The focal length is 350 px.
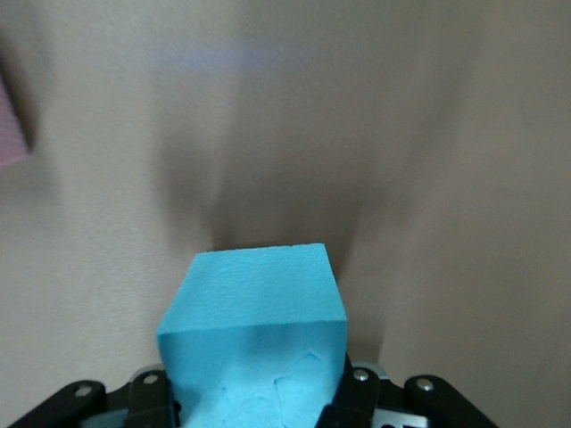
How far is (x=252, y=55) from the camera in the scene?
0.147 meters

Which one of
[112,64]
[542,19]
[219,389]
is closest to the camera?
[219,389]

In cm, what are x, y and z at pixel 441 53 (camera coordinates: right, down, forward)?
(7.2, -7.6, 16.1)

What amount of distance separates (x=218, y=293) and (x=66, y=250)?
8.8 cm

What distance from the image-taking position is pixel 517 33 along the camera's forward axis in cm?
16.4

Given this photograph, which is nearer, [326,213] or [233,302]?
[233,302]

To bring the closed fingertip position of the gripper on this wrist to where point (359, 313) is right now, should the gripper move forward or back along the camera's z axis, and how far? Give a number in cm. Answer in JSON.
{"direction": "forward", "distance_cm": 3.6}

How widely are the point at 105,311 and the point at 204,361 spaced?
9.4 centimetres

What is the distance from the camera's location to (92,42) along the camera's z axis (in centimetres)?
13.6

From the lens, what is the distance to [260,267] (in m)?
0.139

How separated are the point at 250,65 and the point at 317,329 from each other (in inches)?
4.39

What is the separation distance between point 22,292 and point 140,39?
12.9cm

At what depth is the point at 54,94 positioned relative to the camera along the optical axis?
13.9 centimetres

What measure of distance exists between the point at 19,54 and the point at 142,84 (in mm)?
45

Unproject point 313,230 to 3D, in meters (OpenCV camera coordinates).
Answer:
(0.013, 0.008, 0.179)

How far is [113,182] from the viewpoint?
154mm

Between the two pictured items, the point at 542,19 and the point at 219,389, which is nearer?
the point at 219,389

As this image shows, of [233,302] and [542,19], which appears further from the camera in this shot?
[542,19]

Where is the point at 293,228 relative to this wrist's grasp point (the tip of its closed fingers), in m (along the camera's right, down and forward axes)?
(0.014, -0.053, 0.013)

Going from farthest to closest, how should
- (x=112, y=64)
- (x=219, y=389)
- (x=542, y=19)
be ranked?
(x=542, y=19)
(x=112, y=64)
(x=219, y=389)

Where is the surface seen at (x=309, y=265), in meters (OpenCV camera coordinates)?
(0.009, 0.020, 0.138)

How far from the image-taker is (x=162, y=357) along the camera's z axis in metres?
0.106

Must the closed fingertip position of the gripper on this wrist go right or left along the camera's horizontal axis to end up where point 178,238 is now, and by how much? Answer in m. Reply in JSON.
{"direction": "left", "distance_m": 0.042}

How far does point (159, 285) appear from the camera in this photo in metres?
0.174

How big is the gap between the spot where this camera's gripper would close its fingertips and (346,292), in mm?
56

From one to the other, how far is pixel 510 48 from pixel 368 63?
0.073 metres

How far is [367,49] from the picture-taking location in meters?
0.155
